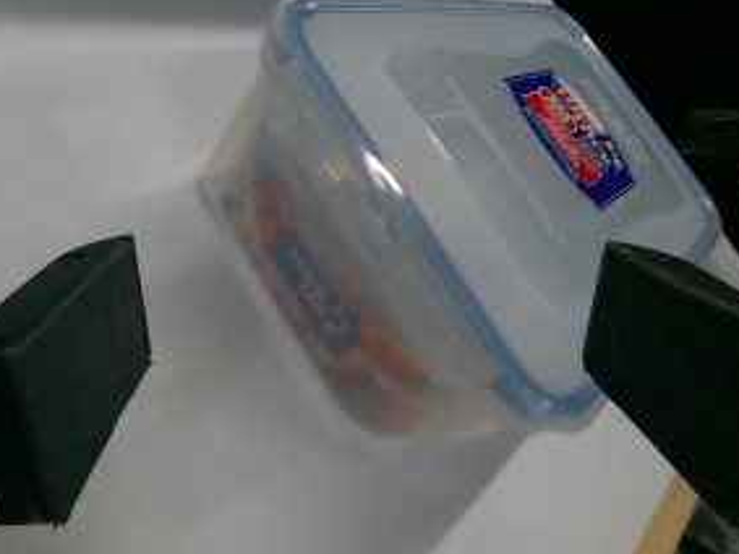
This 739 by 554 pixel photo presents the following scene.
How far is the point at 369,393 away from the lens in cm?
16.0

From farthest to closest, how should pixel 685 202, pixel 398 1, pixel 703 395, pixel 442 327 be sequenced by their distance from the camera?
pixel 685 202 > pixel 398 1 > pixel 442 327 > pixel 703 395

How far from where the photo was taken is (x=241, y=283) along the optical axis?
17.4 centimetres

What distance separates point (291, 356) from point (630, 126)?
162 mm

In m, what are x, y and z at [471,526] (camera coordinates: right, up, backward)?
(0.032, -0.080, -0.183)

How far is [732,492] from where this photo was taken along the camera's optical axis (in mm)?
79

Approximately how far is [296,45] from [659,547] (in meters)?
0.239

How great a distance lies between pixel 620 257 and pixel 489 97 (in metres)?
0.092

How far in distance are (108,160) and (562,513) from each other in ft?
0.654

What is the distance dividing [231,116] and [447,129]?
9.2cm

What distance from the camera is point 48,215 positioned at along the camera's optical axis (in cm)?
14.5

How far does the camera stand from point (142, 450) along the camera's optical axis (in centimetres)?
13.2

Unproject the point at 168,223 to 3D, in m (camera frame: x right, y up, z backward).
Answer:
(-0.061, 0.016, -0.168)

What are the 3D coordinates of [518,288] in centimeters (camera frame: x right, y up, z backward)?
(3.5, -0.3, -13.6)

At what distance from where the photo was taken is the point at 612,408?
27.0 cm

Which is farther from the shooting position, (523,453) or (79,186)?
(523,453)

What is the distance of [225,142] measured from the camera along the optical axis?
19.3cm

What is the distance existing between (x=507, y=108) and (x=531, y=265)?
59mm

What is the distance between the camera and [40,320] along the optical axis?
0.068 metres

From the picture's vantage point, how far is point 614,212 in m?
0.186

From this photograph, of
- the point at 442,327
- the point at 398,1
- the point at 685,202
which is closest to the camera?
the point at 442,327

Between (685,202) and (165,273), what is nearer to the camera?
(165,273)

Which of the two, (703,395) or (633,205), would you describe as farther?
(633,205)
